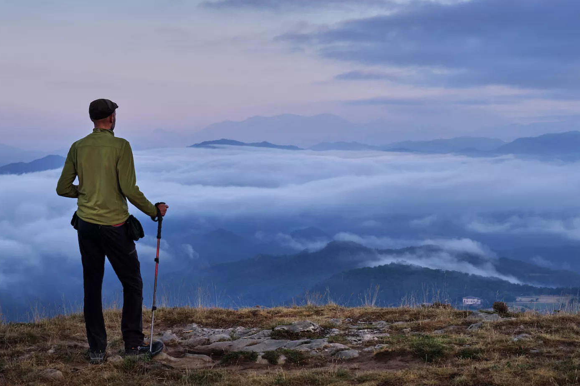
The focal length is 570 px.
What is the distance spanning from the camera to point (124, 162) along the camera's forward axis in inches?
298

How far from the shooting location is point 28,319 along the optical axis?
11586mm

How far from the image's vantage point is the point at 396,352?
8.72 m

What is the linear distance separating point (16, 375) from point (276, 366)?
3556mm

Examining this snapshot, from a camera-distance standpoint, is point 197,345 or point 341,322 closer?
point 197,345

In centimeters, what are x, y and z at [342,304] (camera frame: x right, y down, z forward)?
(128, 274, 1406)

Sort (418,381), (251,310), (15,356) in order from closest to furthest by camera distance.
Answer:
(418,381) < (15,356) < (251,310)

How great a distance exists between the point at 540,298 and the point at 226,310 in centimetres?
5560

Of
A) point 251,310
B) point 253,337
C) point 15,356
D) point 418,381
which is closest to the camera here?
point 418,381

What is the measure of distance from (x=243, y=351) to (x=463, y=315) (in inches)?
211

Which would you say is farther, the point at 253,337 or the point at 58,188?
the point at 253,337

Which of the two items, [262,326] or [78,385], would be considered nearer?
[78,385]

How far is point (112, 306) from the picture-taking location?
13.0m

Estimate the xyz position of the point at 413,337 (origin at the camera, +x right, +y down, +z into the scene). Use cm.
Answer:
(208, 244, 966)

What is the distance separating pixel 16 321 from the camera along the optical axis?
11.4 meters

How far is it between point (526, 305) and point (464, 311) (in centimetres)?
243

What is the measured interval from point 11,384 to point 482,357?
636 centimetres

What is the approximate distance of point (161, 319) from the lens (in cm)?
1216

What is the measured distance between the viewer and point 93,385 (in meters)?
7.27

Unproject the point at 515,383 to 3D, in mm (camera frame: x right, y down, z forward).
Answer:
(2703, 2288, 6864)

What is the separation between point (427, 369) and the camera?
769cm

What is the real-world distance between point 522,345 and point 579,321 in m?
3.14

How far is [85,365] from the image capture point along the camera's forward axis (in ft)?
26.6
